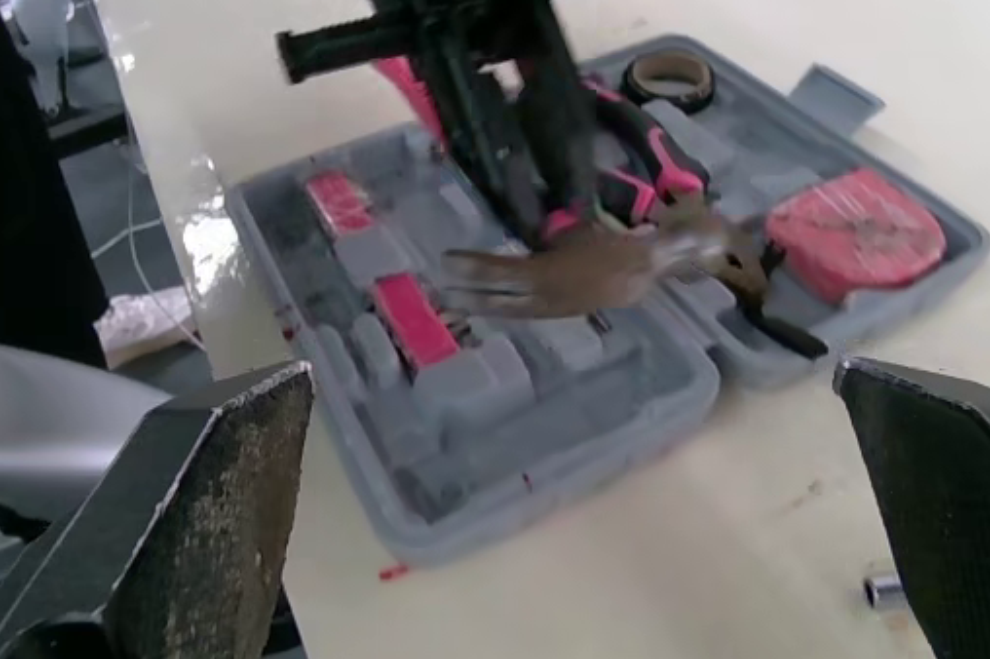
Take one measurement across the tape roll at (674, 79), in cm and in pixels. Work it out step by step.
True size ≈ 4.4 cm
Endpoints: (623, 70), (713, 87)
Size in pixels = √((713 - 623)² + (87 - 70)²) = 92 px
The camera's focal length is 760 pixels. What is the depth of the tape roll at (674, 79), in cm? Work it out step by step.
Depth = focal length × true size / size in pixels = 760 × 4.4 / 92 = 36.3 cm
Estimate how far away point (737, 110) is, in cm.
35.6
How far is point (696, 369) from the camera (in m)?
0.247
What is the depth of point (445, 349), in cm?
26.2
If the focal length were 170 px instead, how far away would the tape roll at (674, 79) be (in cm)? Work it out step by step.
Depth = focal length × true size / size in pixels = 170 × 4.4 / 92 = 8.1 cm
